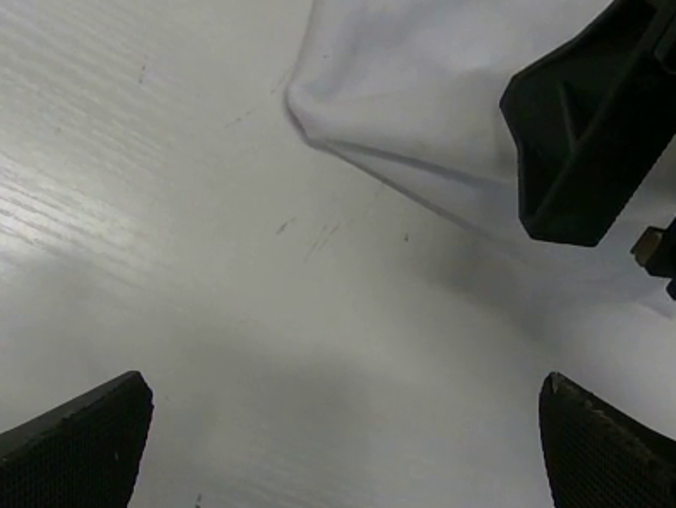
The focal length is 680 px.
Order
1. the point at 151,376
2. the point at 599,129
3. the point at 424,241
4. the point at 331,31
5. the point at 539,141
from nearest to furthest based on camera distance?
the point at 599,129 → the point at 539,141 → the point at 151,376 → the point at 331,31 → the point at 424,241

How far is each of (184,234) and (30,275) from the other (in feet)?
0.162

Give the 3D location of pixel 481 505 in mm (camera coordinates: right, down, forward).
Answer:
(60, 106, 273)

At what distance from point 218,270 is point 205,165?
3.6 cm

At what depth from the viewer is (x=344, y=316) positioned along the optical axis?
0.830 feet

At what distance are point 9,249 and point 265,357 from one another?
0.089m

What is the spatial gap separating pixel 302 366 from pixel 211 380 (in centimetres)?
3.3

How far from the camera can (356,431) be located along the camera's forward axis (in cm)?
25.3

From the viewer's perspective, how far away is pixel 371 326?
257mm

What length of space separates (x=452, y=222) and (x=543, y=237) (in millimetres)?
98

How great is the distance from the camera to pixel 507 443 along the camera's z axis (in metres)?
0.279

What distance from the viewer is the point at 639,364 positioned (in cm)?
31.1

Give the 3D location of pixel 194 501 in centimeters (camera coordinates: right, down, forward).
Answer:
(-4.9, 8.5, 22.8)

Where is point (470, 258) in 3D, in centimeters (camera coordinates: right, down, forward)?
(5.5, 0.2, 27.6)

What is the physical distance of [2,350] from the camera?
0.682 feet

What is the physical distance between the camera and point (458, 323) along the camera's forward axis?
0.273 metres

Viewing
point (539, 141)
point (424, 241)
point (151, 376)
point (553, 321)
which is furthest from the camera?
point (553, 321)

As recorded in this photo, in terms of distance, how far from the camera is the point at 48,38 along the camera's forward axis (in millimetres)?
218

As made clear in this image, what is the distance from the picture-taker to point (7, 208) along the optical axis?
211 millimetres

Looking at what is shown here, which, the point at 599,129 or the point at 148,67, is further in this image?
the point at 148,67

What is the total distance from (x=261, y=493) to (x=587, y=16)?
246 mm

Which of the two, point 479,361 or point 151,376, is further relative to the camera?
point 479,361

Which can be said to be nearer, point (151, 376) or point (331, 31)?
point (151, 376)
